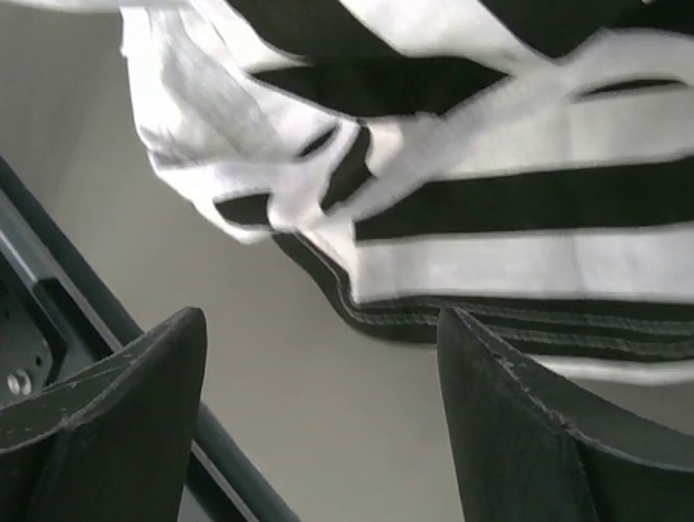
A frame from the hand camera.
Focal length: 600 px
1. Would the surface at (330, 39) be farther from the viewpoint than the surface at (541, 265)? Answer yes or no.
No
2. Say whether the surface at (389, 430) is located less than 0.1 metres from the camera that shot this. Answer yes or no.
No
3. Okay, how far behind the surface at (389, 256) does the surface at (71, 114) sit, in m? Leave out the unit.
0.10
4. Length of the straight line joining the surface at (389, 256) and the surface at (330, 39), in m? Leave out the unit.
0.09
